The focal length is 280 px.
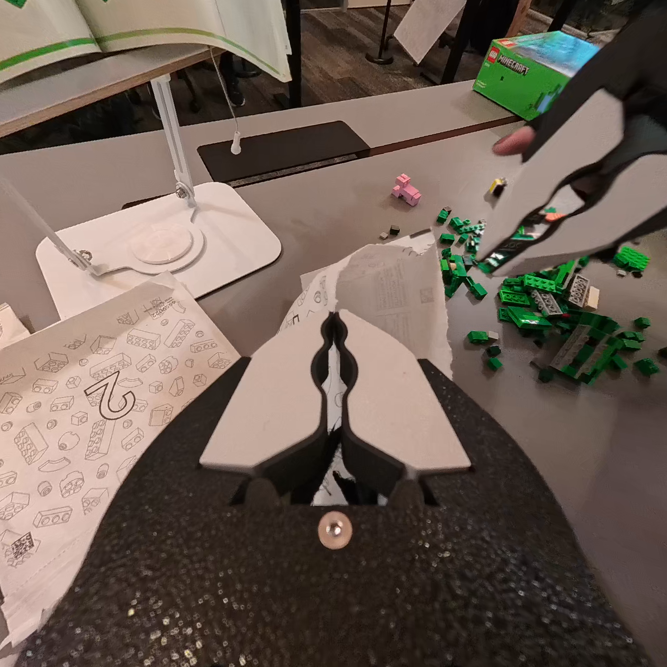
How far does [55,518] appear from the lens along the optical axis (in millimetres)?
194

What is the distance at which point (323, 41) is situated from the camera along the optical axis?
101.74 inches

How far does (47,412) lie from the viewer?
0.739ft

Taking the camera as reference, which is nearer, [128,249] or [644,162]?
[644,162]

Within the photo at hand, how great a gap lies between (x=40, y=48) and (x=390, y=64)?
3.24 meters

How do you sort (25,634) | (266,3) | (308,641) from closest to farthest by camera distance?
1. (308,641)
2. (25,634)
3. (266,3)

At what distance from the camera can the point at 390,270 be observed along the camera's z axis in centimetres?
14.3

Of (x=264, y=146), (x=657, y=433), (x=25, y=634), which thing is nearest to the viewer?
(x=25, y=634)

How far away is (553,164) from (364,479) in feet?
0.61

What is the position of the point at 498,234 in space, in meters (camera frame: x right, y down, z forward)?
(0.098, -0.059, 0.169)

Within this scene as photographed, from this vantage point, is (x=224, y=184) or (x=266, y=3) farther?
(x=224, y=184)

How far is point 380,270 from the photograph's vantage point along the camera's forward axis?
5.64 inches

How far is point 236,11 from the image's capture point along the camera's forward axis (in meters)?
0.20

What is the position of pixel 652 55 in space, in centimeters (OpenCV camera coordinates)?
(14.6, -12.7, 13.0)

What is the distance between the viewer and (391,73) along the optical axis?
2.34 m

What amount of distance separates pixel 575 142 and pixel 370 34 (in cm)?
386.2

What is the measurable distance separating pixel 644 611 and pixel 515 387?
0.17m

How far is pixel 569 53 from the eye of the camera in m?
0.54

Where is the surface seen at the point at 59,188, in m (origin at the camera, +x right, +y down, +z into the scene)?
(-0.346, -0.183, 0.356)

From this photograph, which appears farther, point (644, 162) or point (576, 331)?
point (576, 331)

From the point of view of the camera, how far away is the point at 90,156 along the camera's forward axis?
39.3 centimetres

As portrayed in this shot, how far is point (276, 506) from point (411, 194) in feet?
1.37

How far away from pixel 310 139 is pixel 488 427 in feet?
1.71
